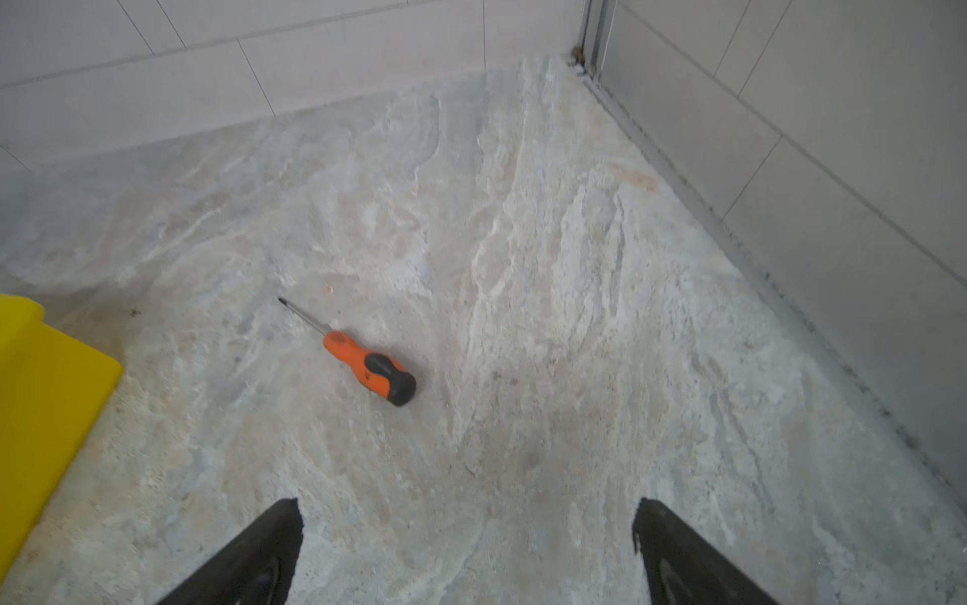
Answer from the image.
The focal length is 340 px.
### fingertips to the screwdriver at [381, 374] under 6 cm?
No

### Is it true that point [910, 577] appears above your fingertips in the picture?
No

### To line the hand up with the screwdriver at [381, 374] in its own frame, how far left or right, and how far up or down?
5.5 cm to the left, then 4.3 cm down

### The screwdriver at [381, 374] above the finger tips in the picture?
Yes

